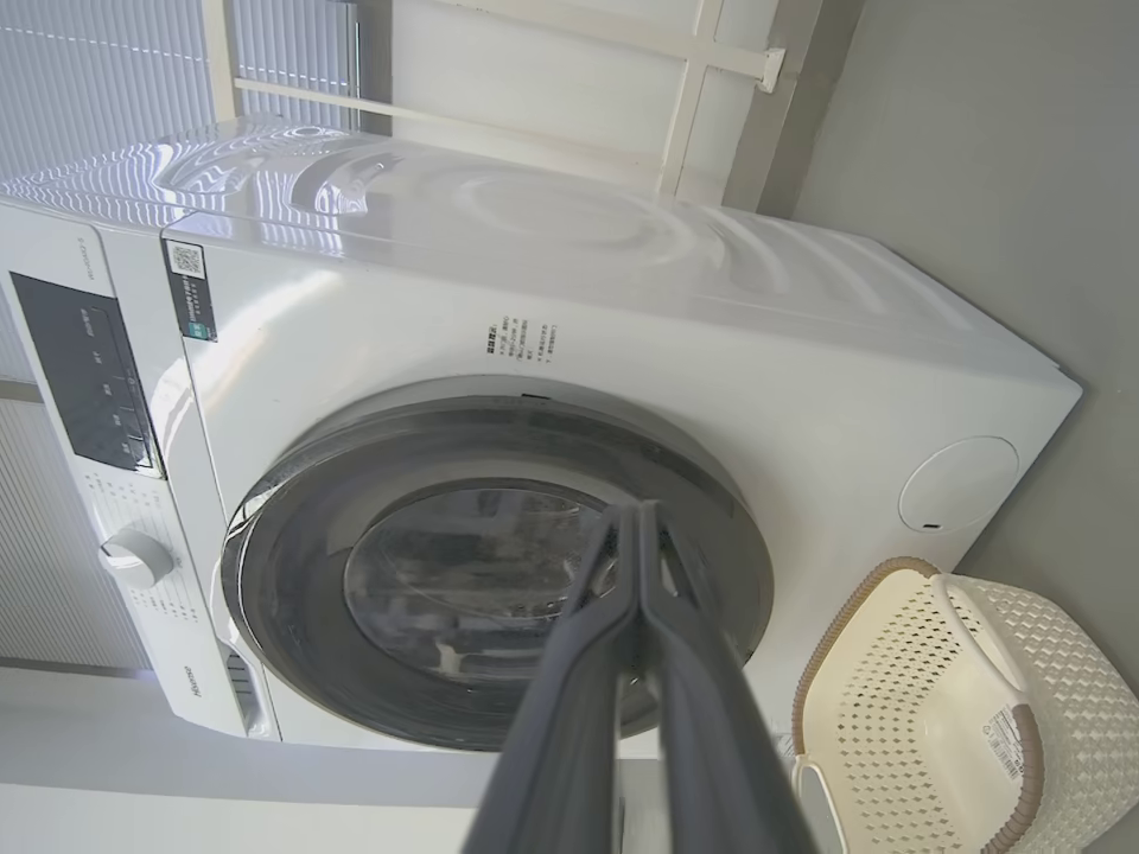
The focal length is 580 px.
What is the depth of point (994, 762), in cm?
49.8
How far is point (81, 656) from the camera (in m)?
1.586
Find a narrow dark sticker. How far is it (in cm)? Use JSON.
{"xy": [190, 291], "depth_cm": 34.8}
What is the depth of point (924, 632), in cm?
53.5
